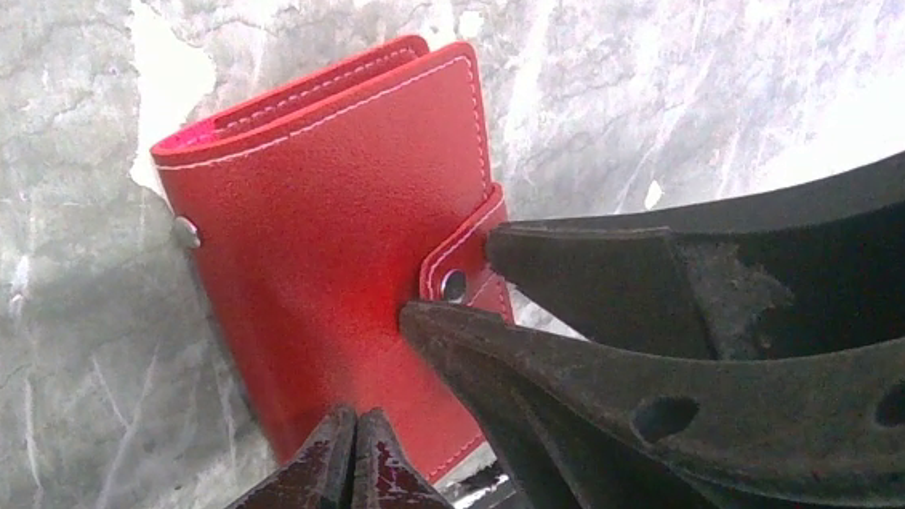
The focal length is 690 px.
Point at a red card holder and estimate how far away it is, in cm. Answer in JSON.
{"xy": [335, 192], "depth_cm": 14.4}
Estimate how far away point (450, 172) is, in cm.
16.2
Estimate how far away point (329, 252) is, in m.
0.147
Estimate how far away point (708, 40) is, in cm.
24.0
